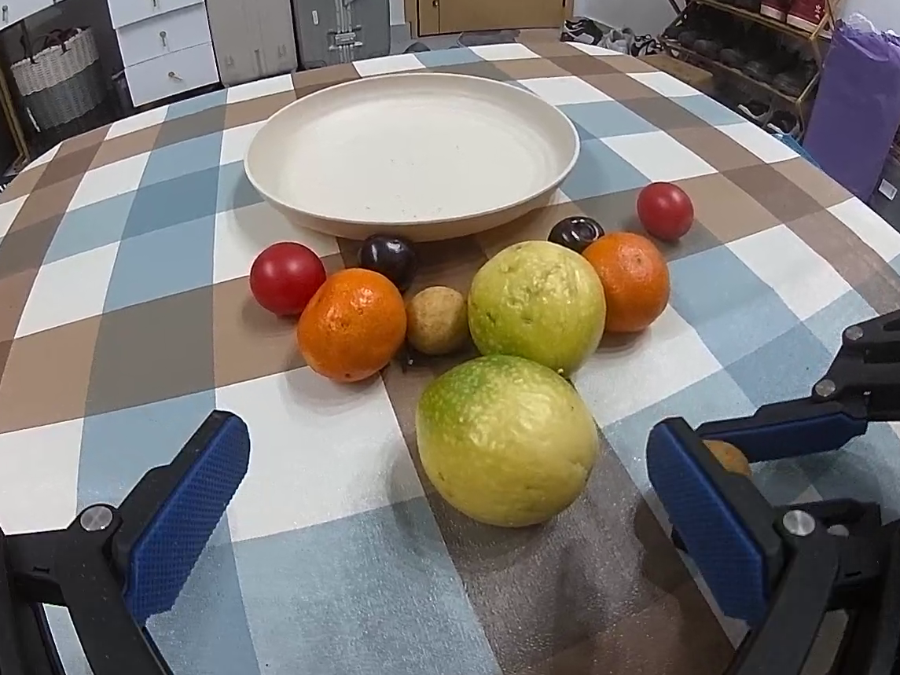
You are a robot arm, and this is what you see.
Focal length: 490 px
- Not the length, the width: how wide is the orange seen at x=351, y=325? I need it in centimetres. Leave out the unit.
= 3.4
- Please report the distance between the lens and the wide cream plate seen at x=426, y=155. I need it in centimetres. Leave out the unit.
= 29.8
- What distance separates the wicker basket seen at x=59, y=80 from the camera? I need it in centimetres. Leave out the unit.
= 116.1
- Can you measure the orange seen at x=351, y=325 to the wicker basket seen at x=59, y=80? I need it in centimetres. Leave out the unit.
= 177.9
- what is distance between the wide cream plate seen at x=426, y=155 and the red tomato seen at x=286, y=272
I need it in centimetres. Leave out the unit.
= 14.5
